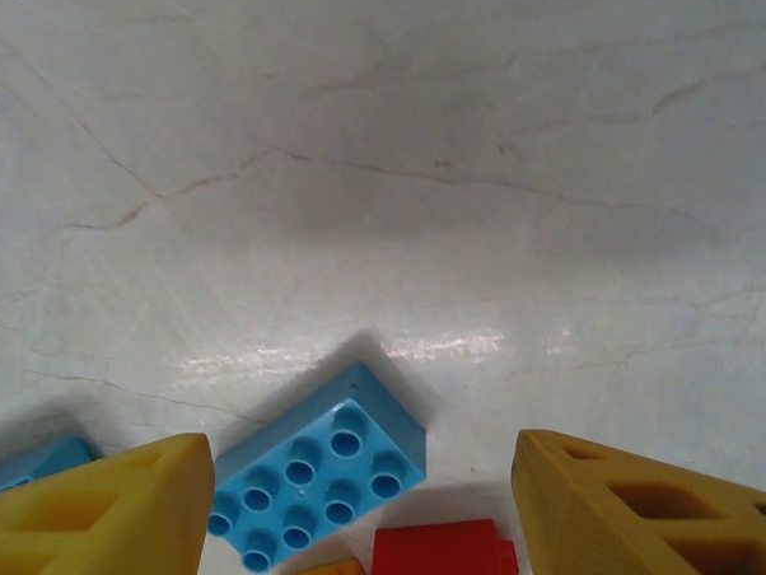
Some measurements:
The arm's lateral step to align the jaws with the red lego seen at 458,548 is 30 mm right.
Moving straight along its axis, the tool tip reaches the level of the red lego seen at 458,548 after 29 mm.
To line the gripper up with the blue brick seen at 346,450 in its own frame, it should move 3 mm left and 25 mm down.
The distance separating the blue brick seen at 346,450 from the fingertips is 36 mm.
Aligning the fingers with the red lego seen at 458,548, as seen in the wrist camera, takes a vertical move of 68 mm down.
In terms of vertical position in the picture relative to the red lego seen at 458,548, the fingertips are further up.
